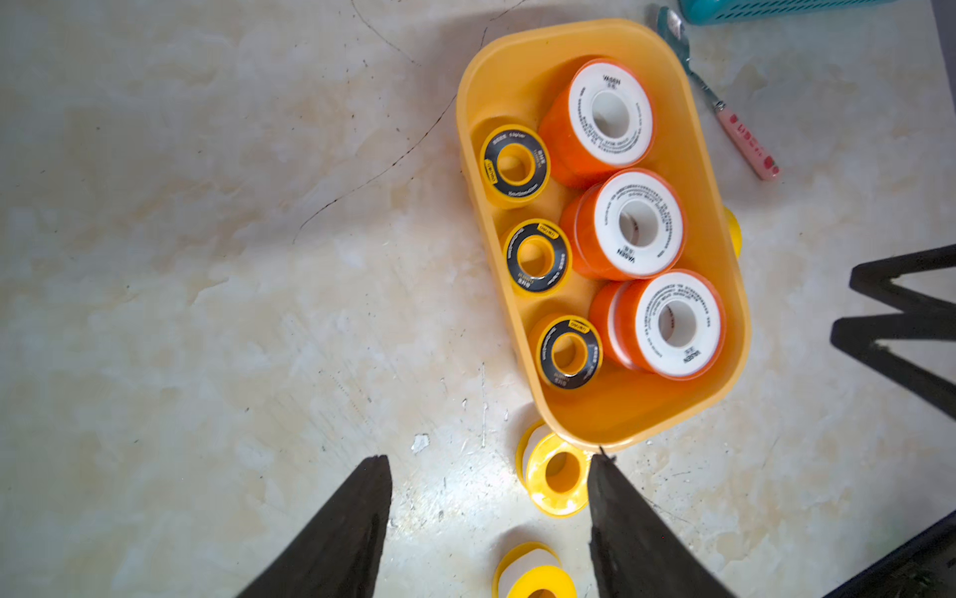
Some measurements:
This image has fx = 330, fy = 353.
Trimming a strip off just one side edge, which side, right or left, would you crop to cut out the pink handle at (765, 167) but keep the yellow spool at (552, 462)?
right
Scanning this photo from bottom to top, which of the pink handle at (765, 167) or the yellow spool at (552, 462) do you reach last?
the pink handle
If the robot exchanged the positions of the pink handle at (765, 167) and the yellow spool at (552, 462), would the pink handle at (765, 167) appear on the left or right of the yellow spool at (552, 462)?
left
